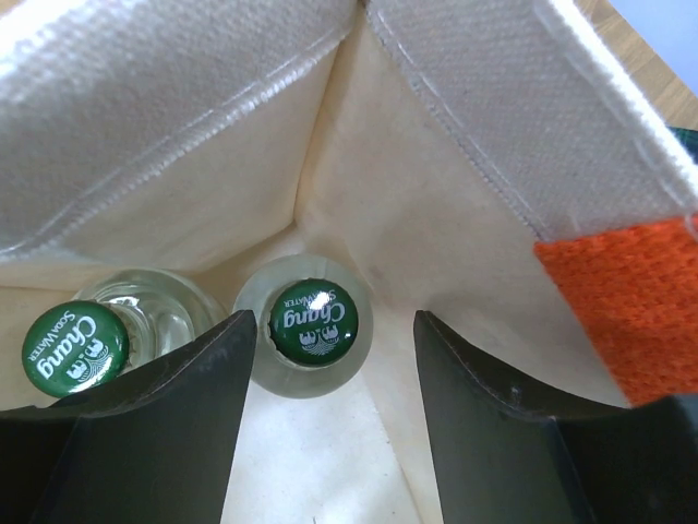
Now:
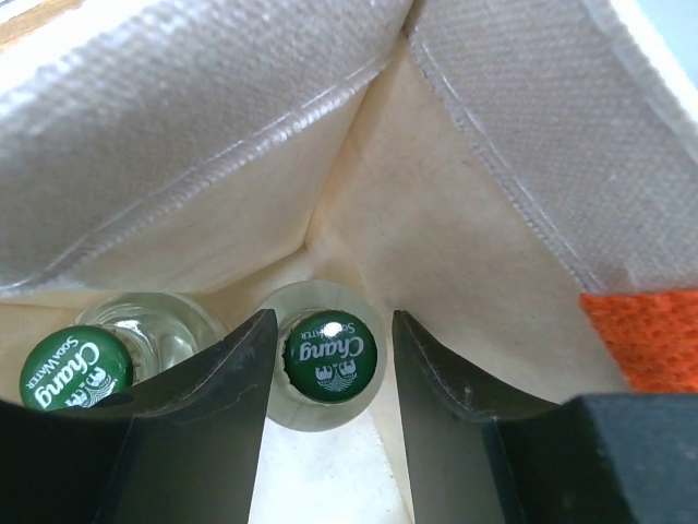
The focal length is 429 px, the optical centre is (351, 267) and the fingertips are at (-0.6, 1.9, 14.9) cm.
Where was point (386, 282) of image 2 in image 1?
[370, 251]
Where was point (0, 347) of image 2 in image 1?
[1, 327]
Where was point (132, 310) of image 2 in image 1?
[127, 288]
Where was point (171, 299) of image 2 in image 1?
[165, 277]
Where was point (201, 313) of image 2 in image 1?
[195, 291]
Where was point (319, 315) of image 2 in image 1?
[301, 283]
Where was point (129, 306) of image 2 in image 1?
[124, 284]
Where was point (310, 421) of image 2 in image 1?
[301, 388]
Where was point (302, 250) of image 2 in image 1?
[292, 227]
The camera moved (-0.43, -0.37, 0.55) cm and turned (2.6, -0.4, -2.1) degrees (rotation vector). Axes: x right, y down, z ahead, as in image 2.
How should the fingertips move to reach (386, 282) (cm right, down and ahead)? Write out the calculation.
Same point in image 1: (370, 251)
Lens distortion: small
Corrected for the turn = (370, 251) rotated by (-2.6, 0.4, 2.1) degrees = (373, 271)
Shift in x = 373 - 386 = -13 px
Pixels from centre = 373 - 351 = 22 px
Depth = (focal length · move right - pixels from centre · move ahead) / shift = (429 · (-0.43) - 22 · 0.55) / (-13) = (-184.47 - 12.1) / (-13) = -196.57 / (-13) = 15.1 cm
Right of the camera = (x - centre x) · depth / focal length = (386 - 351) · 15.1 / 429 = 1.2 cm
Down from the camera = (y - centre y) · depth / focal length = (282 - 267) · 15.1 / 429 = 0.5 cm
Offset = (right, down, depth) - fingertips = (1.2, 0.5, 15.1) - (-0.6, 1.9, 14.9) = (1.8, -1.4, 0.2) cm
Would closing now pinch that exact spot? maybe
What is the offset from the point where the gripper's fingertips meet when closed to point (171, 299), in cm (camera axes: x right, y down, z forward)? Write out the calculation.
Same point in image 1: (165, 277)
Lens distortion: small, but the shift is too small to rely on once the turn is undone
Depth by eye ≈ 15.4 cm
Right of the camera = (x - centre x) · depth / focal length = (171 - 351) · 15.4 / 429 = -6.5 cm
Down from the camera = (y - centre y) · depth / focal length = (299 - 267) · 15.4 / 429 = 1.1 cm
Offset = (right, down, depth) - fingertips = (-6.5, 1.1, 15.4) - (-0.6, 1.9, 14.9) = (-5.9, -0.8, 0.5) cm
Would closing now pinch that exact spot? no
